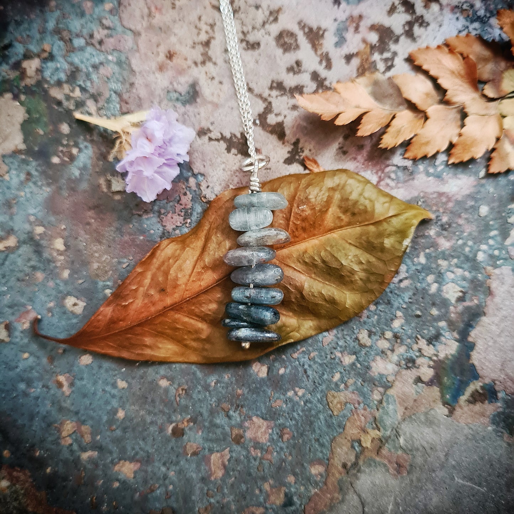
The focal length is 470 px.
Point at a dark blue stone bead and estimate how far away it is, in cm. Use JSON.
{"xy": [253, 335], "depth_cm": 8.6}
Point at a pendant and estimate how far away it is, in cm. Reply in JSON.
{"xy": [255, 263], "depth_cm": 8.6}
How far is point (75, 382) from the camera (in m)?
0.092
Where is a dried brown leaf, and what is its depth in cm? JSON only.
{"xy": [310, 262], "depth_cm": 8.9}
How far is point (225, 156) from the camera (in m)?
0.097
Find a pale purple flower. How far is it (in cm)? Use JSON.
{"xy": [156, 154], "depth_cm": 9.0}
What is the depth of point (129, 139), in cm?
9.4
